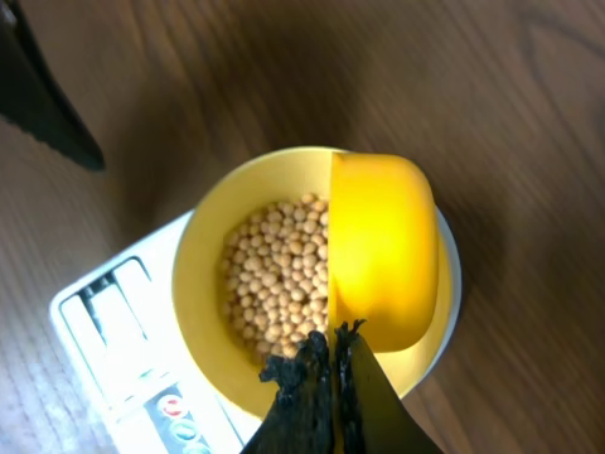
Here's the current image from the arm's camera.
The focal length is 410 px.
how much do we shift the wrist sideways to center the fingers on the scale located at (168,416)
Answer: left 8.3 cm
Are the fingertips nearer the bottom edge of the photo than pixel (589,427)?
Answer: no
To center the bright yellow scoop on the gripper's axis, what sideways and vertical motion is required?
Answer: right 1.8 cm, up 2.1 cm
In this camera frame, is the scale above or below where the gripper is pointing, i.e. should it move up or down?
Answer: down
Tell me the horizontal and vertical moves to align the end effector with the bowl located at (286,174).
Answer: left 1.6 cm, up 1.2 cm
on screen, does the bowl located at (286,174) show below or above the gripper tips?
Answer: above
